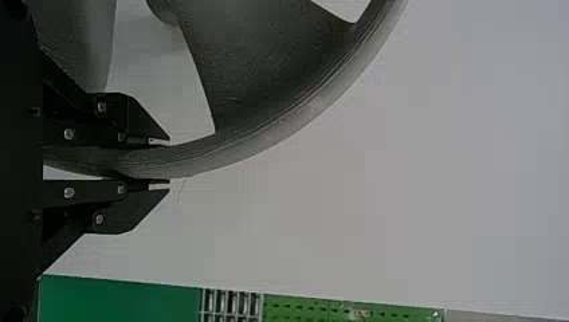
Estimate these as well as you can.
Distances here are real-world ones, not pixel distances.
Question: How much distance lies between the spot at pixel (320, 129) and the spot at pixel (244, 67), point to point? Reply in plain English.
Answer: A string stretched from the spot at pixel (320, 129) to the spot at pixel (244, 67) would measure 18.3 centimeters.

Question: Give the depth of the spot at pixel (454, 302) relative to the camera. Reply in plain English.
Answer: The camera is separated from the spot at pixel (454, 302) by 31.9 centimeters.

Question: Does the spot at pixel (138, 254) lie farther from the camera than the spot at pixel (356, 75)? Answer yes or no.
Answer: Yes.

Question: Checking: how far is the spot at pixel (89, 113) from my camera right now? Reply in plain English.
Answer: In this image, the depth of the spot at pixel (89, 113) is roughly 11.1 centimeters.

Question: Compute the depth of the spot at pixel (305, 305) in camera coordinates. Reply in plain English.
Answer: The depth of the spot at pixel (305, 305) is 117.3 centimeters.

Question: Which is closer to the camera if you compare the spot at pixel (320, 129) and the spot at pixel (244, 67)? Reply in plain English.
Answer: Of the spot at pixel (320, 129) and the spot at pixel (244, 67), the camera is closer to the spot at pixel (244, 67).

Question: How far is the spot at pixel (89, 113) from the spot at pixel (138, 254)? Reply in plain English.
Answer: The Euclidean distance from the spot at pixel (89, 113) to the spot at pixel (138, 254) measures 26.0 centimeters.

